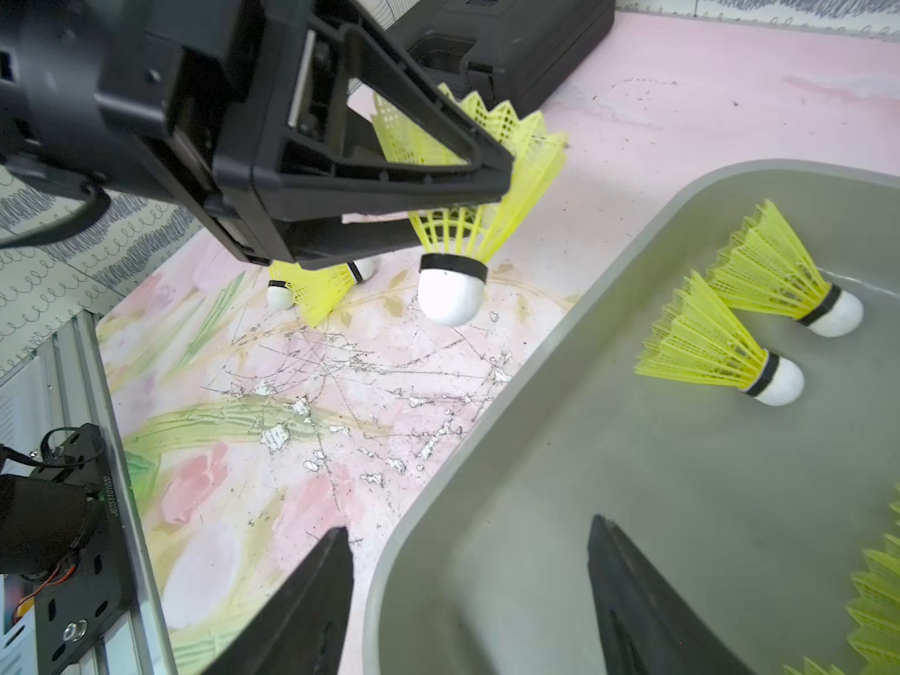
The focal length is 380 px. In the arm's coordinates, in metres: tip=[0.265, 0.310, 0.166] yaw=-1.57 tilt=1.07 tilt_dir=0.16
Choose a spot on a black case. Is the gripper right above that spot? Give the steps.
Black case: pixel (499, 48)
Spot straight below the gripper: (538, 575)
Offset right in the image ~ 0.009 m (as if seen from straight overhead; perspective puts the point's pixel left of the landing spot)
Offset up in the image ~ 0.412 m
Image right, in the arm's axes = (cos(yaw), sin(yaw)) = (cos(-1.57), sin(-1.57)) = (0.001, -1.000)
Image up, in the arm's axes = (-sin(yaw), cos(yaw)) = (1.000, 0.001)
Move = offset right * image right + offset up * image up = 0.009 * (0.001, -1.000) + 0.412 * (1.000, 0.001) = (0.412, -0.009) m
Goal = tip + move = (0.265, 0.310) + (0.412, -0.009) = (0.677, 0.301) m
Distance to move = sqrt(0.412**2 + (-0.009)**2) = 0.412 m
Lined up (within 0.02 m)? 0.412 >= 0.02, so no
